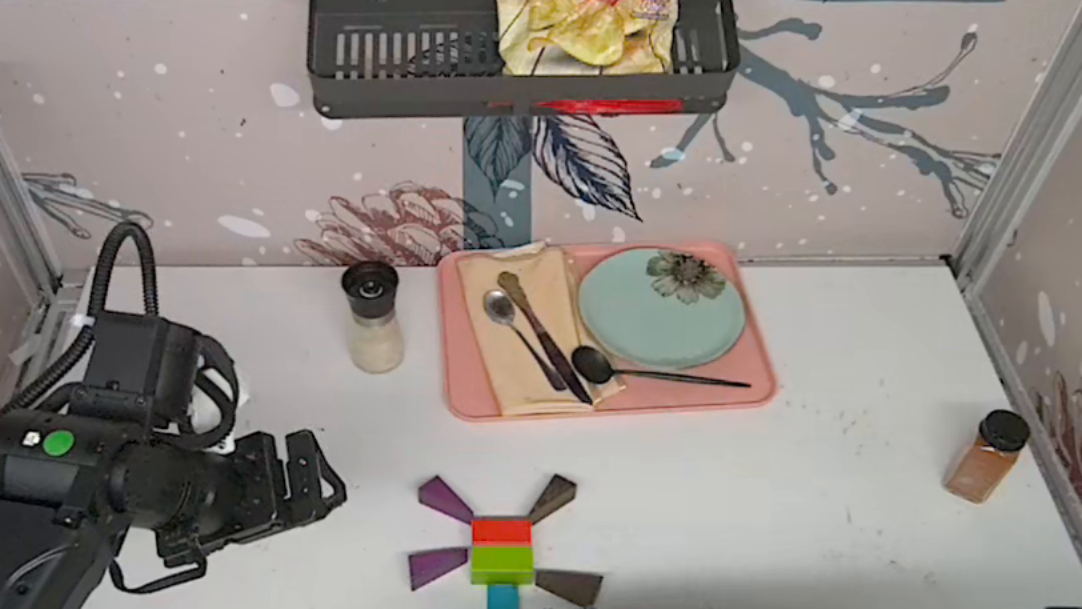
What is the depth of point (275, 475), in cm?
66.5
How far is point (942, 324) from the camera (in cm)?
118.0
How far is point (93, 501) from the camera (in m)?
0.487
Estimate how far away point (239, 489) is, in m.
0.657
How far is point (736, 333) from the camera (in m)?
1.138
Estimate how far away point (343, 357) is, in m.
1.139
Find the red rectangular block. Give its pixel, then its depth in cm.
(484, 532), 96.6 cm
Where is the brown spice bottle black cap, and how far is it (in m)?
(977, 475), 0.976 m
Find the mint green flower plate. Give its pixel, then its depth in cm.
(637, 308), 117.4 cm
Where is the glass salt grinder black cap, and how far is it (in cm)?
(377, 347), 110.6 cm
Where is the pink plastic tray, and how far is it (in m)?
(560, 331), 1.153 m
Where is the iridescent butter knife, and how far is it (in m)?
(576, 385), 1.106 m
